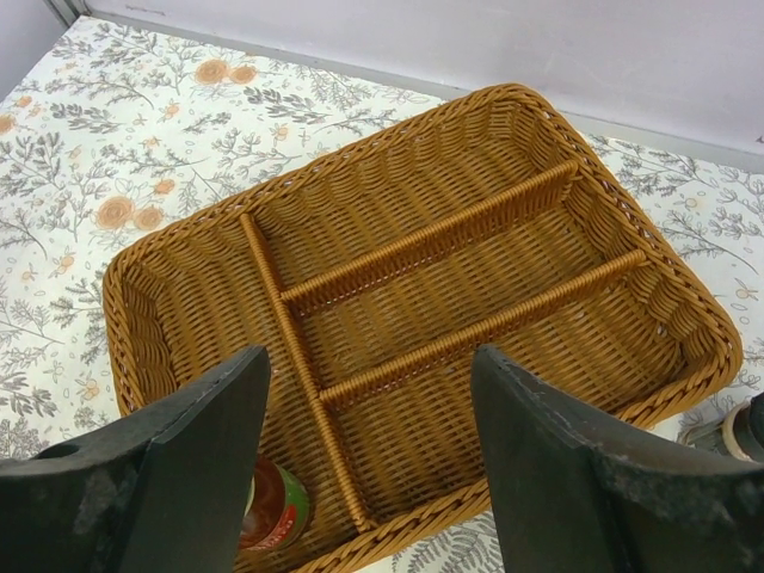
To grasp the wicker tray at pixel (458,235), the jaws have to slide right.
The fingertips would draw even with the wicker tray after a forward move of 0.223 m.
